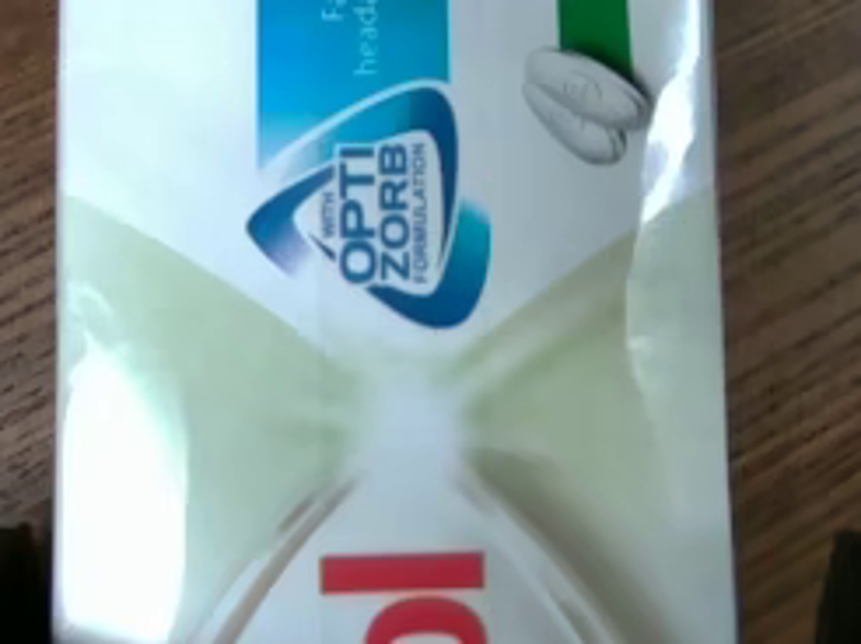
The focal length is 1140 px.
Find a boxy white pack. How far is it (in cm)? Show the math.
Location: (393, 533)
Opposite edges: (61, 248), (715, 248)
Size in pixels = 715 - 61 = 654 px
Real size: about 4.9 cm
Depth = focal length * real size / size in pixels = 1140 * 4.9 / 654 = 8.5 cm
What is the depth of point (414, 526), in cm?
8.1
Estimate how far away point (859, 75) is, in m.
0.117
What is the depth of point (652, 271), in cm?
8.6
